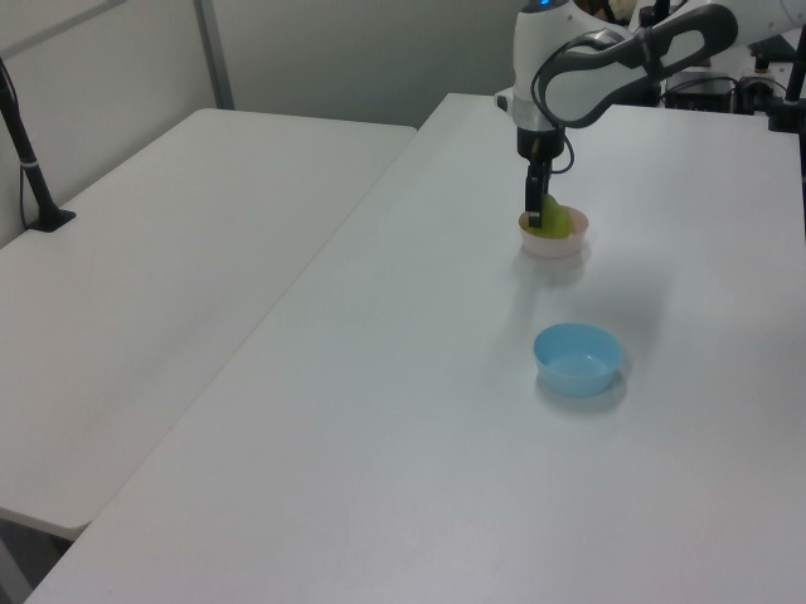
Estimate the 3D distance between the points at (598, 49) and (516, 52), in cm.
13.6
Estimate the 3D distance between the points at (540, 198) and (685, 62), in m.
0.33
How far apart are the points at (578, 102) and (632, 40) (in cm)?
9.9
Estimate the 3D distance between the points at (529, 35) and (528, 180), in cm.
21.8
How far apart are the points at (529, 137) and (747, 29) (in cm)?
35.5
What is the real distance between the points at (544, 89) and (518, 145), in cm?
19.0
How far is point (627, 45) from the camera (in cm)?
95.1
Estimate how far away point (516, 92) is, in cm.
115.0
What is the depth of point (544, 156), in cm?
119.4
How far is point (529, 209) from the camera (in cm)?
121.9
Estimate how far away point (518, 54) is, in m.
1.11
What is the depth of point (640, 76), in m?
0.96
